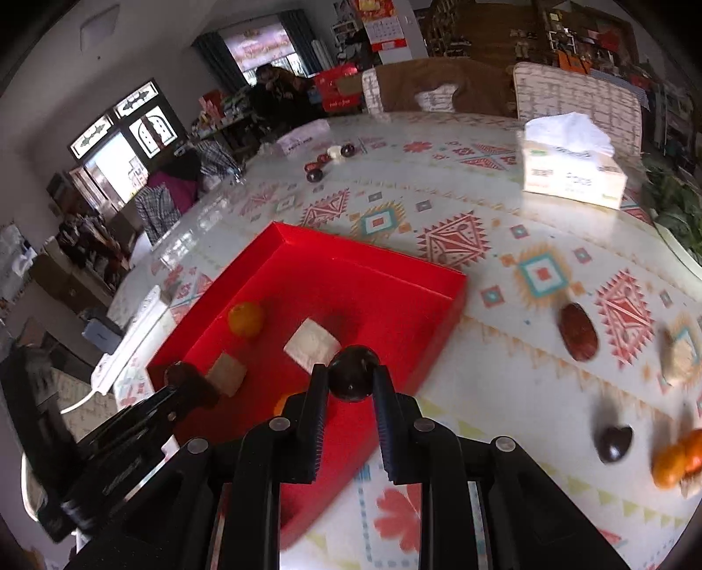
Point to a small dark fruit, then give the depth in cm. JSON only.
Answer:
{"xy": [353, 379], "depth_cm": 11.4}

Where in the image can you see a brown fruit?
(578, 331)

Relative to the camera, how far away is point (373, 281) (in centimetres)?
24.2

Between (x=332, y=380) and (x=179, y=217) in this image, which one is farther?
(x=179, y=217)

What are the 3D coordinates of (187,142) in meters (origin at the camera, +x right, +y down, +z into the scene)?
(-2.789, -2.810, 3.491)

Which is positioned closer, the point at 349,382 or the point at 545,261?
the point at 349,382

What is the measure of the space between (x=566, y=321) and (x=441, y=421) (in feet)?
0.377

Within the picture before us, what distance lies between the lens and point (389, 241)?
27.1 centimetres

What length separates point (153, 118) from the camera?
10.276ft

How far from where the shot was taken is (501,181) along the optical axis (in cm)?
27.5

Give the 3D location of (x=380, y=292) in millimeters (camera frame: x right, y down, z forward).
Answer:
(29, -9, 232)

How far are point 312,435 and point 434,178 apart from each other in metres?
0.346

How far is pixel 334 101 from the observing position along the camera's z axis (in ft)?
7.043

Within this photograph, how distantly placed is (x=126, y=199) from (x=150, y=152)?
3.274 feet

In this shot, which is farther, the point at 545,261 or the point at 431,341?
the point at 545,261

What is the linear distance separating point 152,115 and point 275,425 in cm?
585.9

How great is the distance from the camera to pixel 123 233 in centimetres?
315.3

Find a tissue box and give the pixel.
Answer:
(570, 169)

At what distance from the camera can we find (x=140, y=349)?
0.326 metres

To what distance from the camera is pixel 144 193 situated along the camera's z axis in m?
0.795
